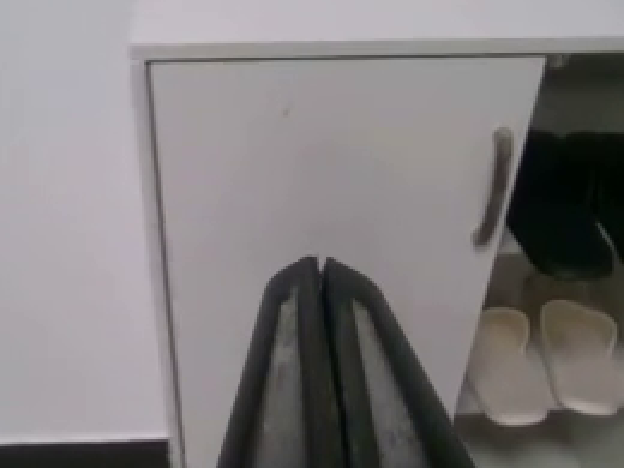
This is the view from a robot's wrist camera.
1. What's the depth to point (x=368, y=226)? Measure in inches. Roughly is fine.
It's about 25 inches away.
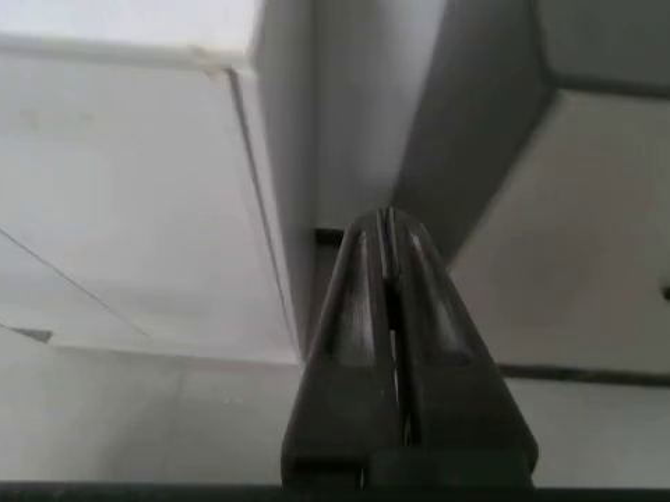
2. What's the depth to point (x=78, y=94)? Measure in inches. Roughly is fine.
It's about 12 inches away.
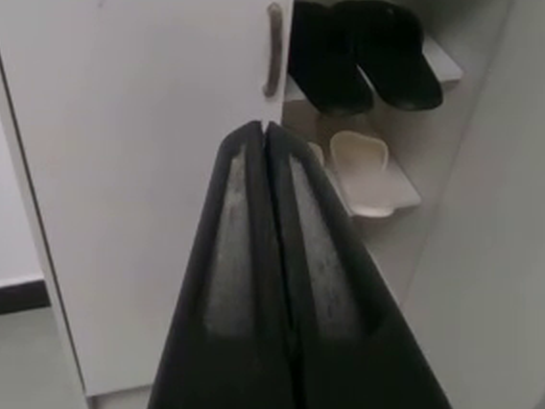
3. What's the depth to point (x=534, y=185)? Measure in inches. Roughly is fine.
It's about 31 inches away.
